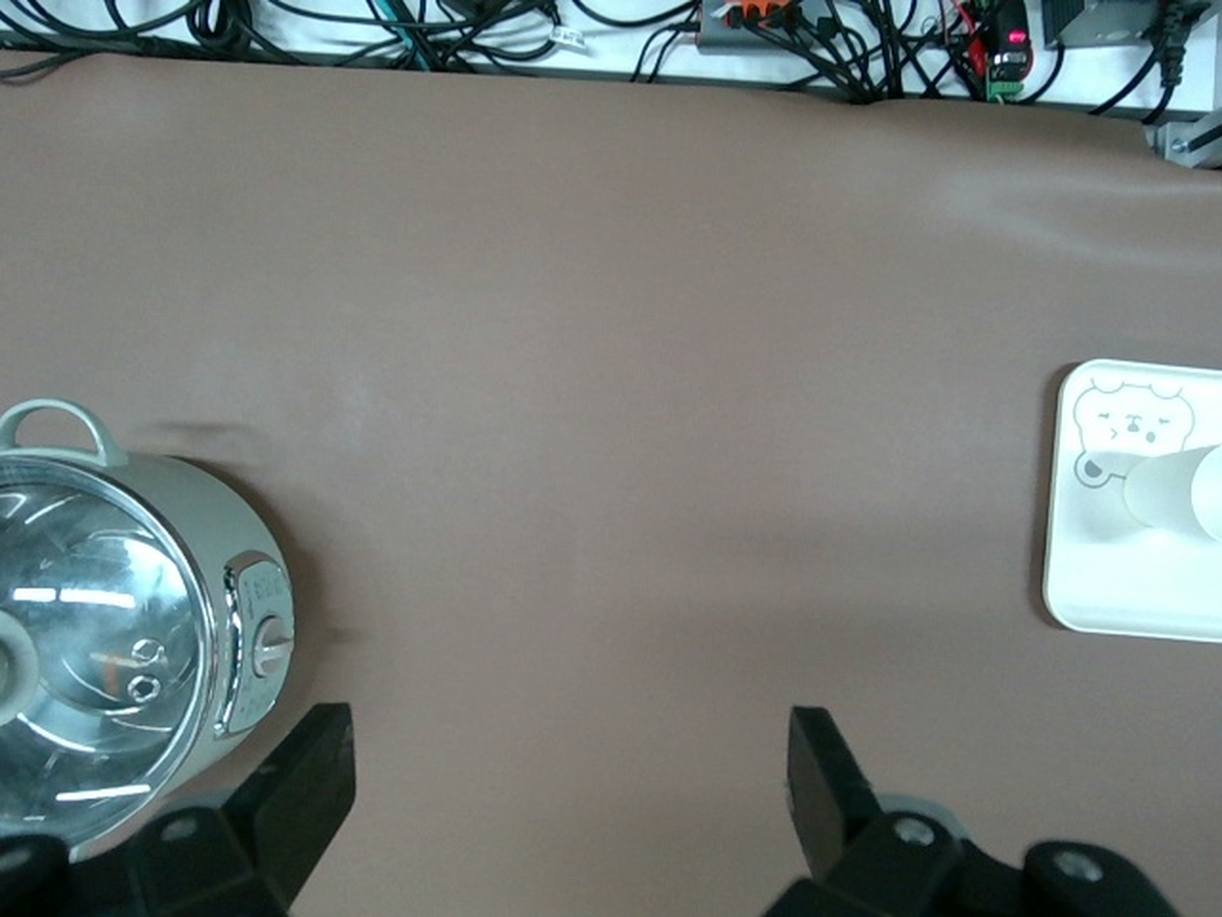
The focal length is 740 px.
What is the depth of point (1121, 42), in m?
0.62
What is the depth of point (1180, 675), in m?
0.60
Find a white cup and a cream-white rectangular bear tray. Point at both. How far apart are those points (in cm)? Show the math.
White cup: at (1173, 491), depth ≈ 54.1 cm
Cream-white rectangular bear tray: at (1117, 574), depth ≈ 60.1 cm
Difference in the image plane ≈ 6.9 cm
Depth difference = 60.1 − 54.1 = 6.0 cm
Total distance = √(difference in the image plane² + depth difference²) = √(6.9² + 6.0²) = 9.1 cm
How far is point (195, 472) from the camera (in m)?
0.54
